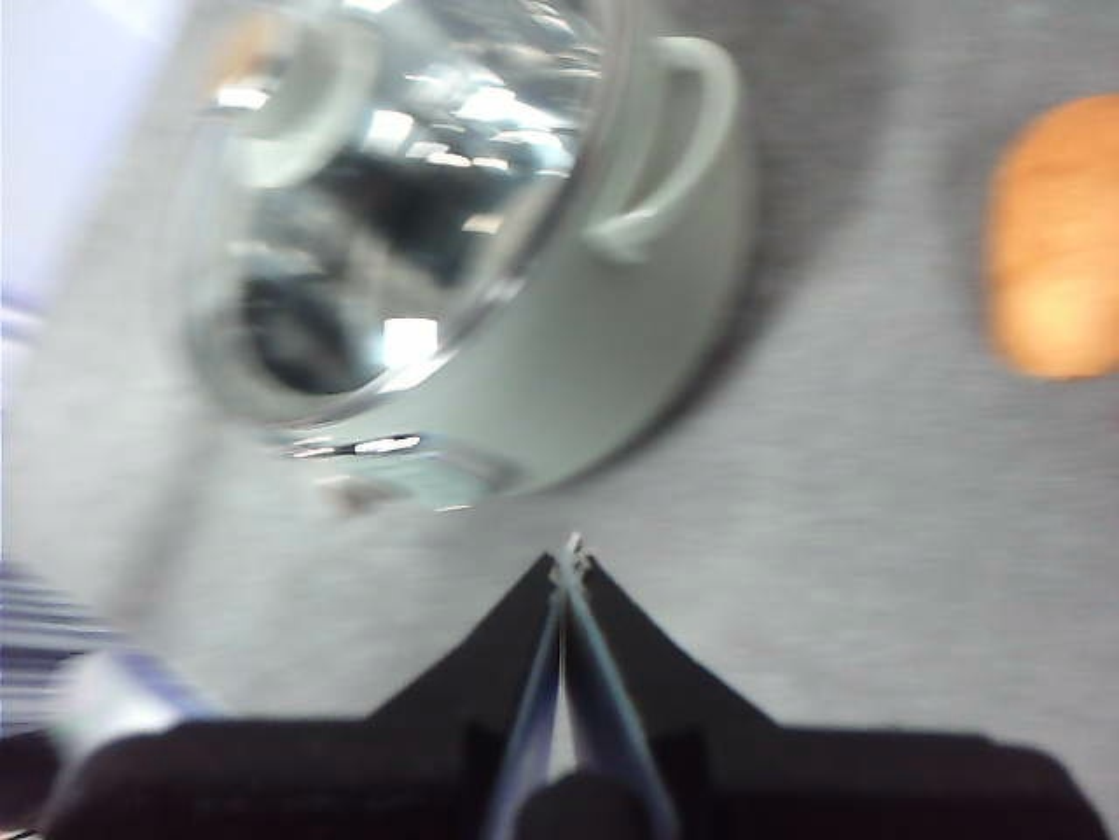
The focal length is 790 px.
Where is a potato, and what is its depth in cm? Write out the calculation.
Position in the image: (1055, 237)
Edges: (1049, 111), (1049, 378)
Size in the image = 378 − 111 = 267 px
Real size ≈ 8.9 cm
Distance from the camera = focal length × real size / size in the image = 790 × 8.9 / 267 = 26.3 cm
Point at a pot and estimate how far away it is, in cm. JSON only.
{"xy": [595, 333], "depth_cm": 28.9}
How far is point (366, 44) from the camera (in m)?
0.289
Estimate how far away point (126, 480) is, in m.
0.634
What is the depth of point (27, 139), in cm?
80.9
